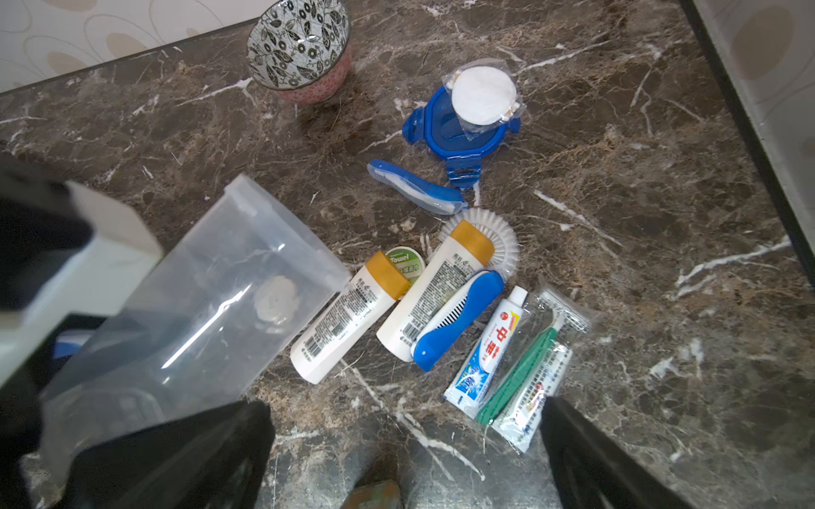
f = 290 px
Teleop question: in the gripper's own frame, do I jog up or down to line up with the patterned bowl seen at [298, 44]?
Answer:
up
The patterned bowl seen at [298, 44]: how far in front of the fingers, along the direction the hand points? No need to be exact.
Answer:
0.34 meters
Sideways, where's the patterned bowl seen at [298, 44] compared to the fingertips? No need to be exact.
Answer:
0.13 meters left
